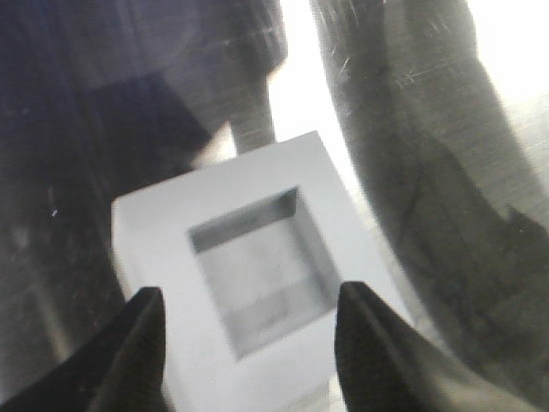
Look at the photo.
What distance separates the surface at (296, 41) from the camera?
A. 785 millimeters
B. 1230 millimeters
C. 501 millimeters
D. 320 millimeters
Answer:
D
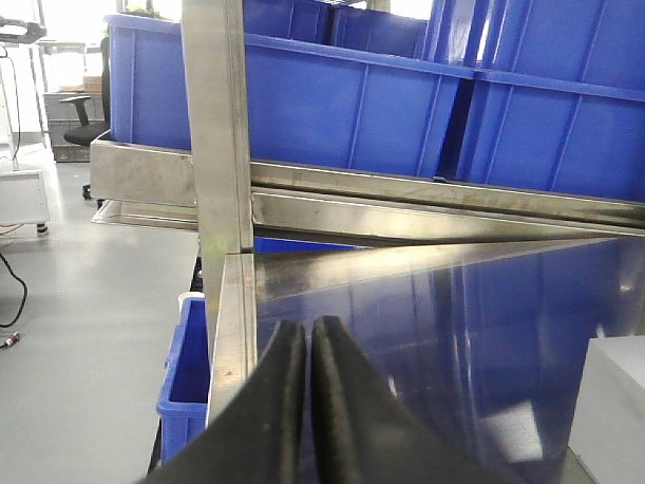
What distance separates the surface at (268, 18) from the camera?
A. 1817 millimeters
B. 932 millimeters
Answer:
B
